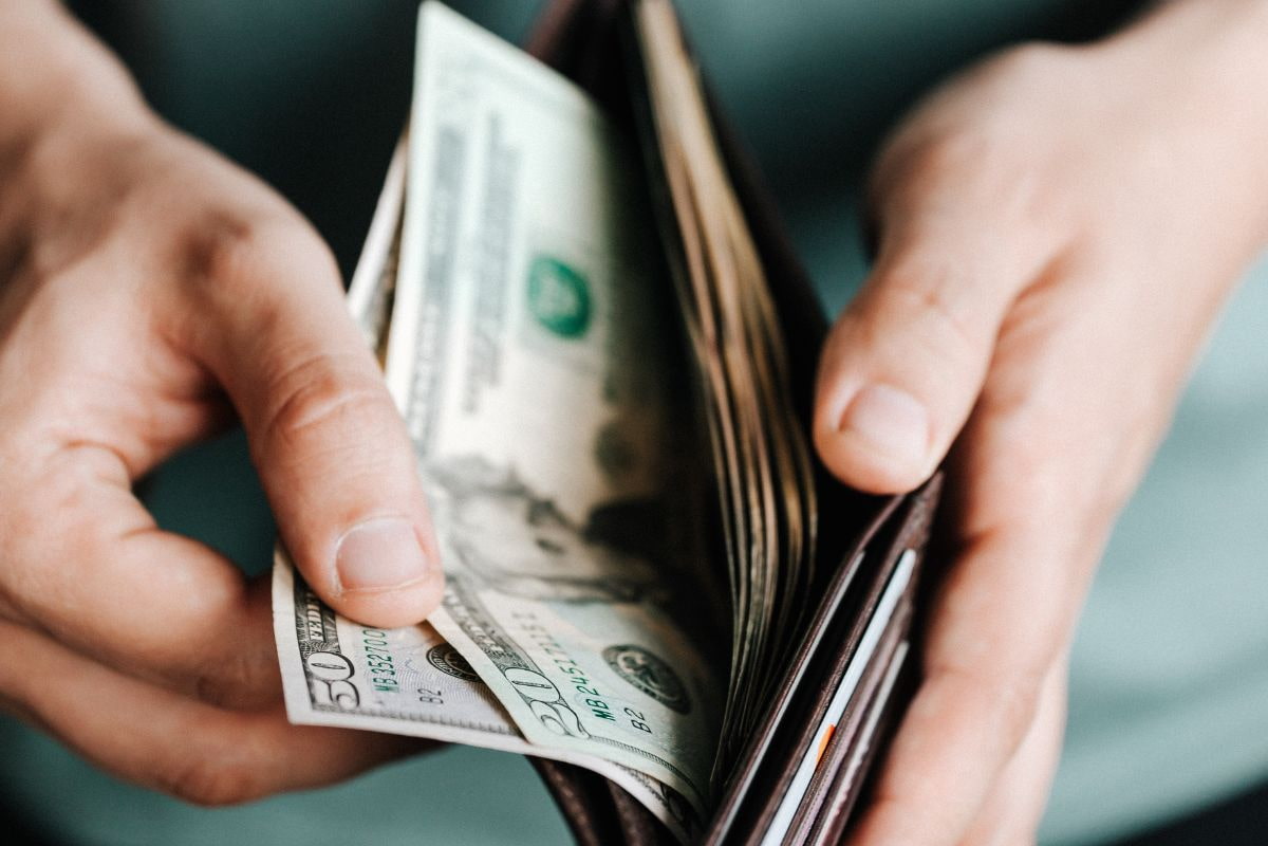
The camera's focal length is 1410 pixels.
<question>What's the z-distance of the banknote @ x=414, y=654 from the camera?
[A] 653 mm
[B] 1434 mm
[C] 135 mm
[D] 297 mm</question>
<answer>D</answer>
